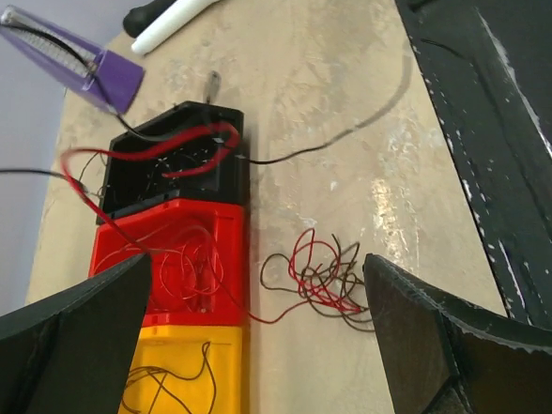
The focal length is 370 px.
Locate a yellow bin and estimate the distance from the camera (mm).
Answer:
(237, 381), 326 mm

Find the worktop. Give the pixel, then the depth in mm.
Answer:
(345, 99), 388 mm

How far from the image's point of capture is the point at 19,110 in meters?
0.764

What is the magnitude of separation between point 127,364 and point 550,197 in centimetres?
28.5

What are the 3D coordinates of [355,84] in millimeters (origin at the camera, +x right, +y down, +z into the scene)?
(84, -130, 387)

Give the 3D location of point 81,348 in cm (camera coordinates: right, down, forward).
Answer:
(-5.0, 3.7, 9.4)

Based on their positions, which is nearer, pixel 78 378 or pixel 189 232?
pixel 78 378

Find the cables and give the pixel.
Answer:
[316, 279]

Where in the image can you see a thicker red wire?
(207, 167)

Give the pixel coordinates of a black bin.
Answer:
(177, 185)

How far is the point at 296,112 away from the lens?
42.1 centimetres

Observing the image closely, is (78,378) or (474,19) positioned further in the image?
(474,19)

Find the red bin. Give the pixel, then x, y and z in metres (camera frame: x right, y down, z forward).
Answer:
[234, 259], at (-0.041, 0.052, 0.361)

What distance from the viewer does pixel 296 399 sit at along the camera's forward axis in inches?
12.44

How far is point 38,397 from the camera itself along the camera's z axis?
7.7 centimetres

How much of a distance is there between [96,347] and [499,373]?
9.8cm

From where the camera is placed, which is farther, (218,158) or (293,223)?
(218,158)

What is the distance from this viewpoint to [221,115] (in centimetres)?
41.6

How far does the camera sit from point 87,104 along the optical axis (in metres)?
0.739

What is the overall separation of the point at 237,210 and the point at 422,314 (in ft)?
0.982

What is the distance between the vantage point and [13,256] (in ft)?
2.195

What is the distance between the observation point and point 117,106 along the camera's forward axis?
627 millimetres

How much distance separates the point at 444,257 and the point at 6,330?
283 millimetres
